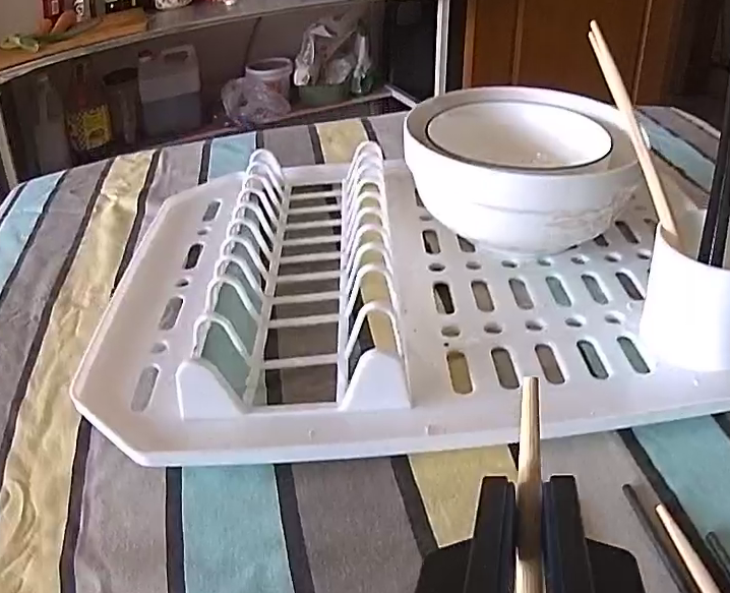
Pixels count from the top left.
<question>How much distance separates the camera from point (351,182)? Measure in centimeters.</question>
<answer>Depth: 45.0cm.</answer>
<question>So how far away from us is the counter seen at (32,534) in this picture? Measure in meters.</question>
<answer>Looks like 0.246m.</answer>
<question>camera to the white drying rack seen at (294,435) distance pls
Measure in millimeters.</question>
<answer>Roughly 268mm from the viewpoint.</answer>
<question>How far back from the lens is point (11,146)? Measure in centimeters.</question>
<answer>Approximately 117.0cm.</answer>
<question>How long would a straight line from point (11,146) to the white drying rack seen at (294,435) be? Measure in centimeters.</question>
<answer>Around 123.2cm, point to point.</answer>
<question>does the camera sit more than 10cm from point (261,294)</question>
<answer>Yes</answer>
